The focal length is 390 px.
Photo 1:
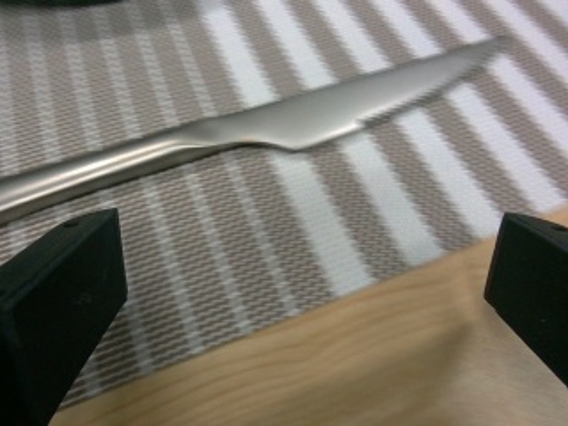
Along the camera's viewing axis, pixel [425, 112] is 5 inches out.
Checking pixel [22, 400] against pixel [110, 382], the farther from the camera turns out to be pixel [110, 382].
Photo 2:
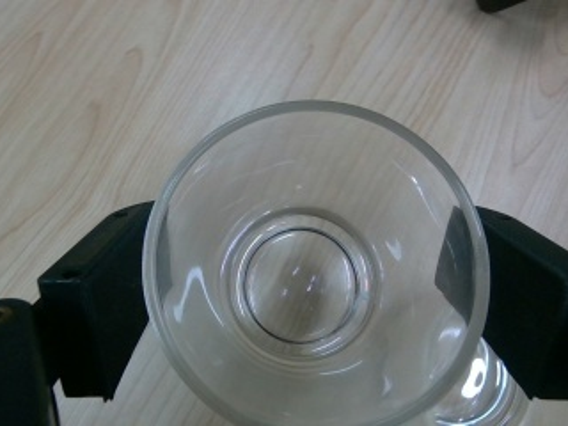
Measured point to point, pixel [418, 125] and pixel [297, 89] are 3 inches apart.
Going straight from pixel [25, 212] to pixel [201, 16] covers 6 inches.
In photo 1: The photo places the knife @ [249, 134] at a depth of 5 inches.
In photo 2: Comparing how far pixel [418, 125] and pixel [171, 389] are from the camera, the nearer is pixel [171, 389].
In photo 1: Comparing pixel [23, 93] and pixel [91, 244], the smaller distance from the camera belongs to pixel [91, 244].
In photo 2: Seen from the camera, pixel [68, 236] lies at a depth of 8 inches.
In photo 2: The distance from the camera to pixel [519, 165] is 8 inches.
